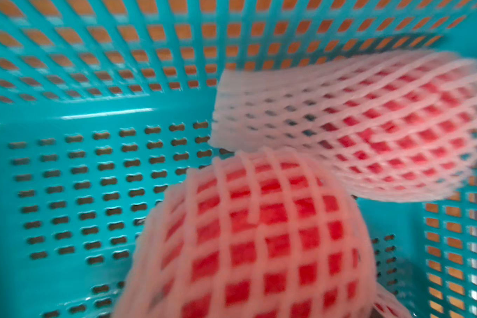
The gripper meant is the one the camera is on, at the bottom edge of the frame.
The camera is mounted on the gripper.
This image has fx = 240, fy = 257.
> The blue basket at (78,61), left or right of the fingertips, and how much in cm? A rough figure will do. Count right as positive.
-9
> The blue basket — how far ahead of the fingertips along the approach axis in cm? A rough figure will do.
6
> In the wrist cam, what up/down offset separates the end effector's pointing axis from the blue basket in cm? A rough figure will do. Use signs: + is down.
-8
